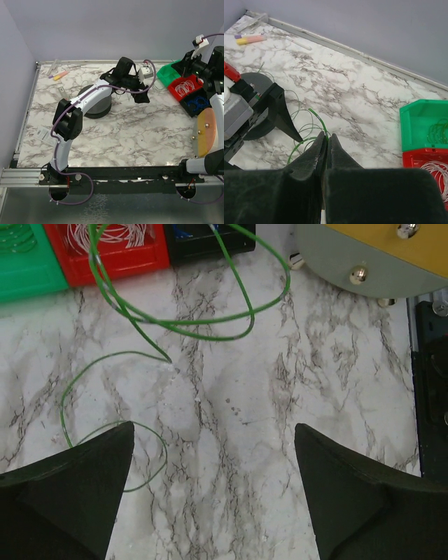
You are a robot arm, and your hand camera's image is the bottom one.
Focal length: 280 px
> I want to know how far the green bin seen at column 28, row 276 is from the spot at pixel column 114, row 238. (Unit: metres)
Approx. 0.123 m
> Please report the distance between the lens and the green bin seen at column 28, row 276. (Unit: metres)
Approx. 0.294 m
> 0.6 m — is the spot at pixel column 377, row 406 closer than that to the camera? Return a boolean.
True
